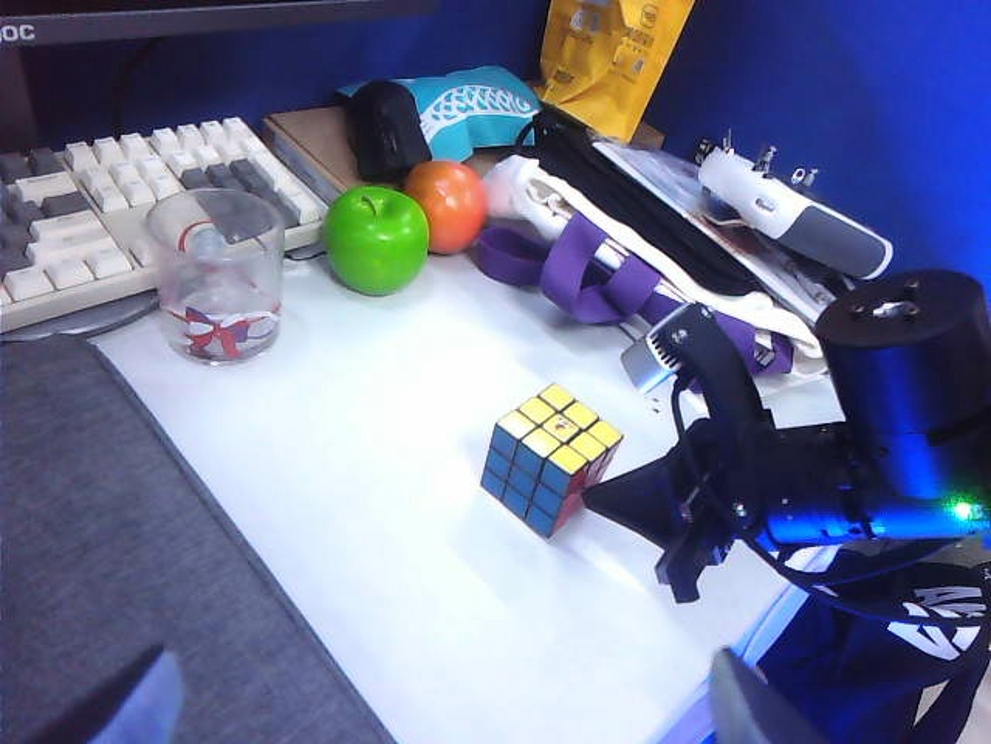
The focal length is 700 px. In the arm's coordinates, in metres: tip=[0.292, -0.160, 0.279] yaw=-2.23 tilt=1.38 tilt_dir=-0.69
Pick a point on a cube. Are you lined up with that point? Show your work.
Cube: at (550, 458)
Spot straight below the gripper: below the picture
Gap right in the picture: about 0.063 m
Gap up in the picture: about 0.226 m
Picture right, in the arm's axes = (cos(yaw), sin(yaw)) = (cos(-2.23), sin(-2.23)) = (-0.612, -0.790)
Picture up, in the arm's axes = (-sin(yaw), cos(yaw)) = (0.790, -0.612)
Move = gap right * picture right + gap up * picture up = 0.063 * (-0.612, -0.790) + 0.226 * (0.790, -0.612) = (0.140, -0.188) m
New position = tip + move = (0.292, -0.160) + (0.140, -0.188) = (0.432, -0.348) m
Distance to move = sqrt(0.140^2 + (-0.188)^2) = 0.234 m
Lined up (within 0.02 m)? 0.234 >= 0.02, so no
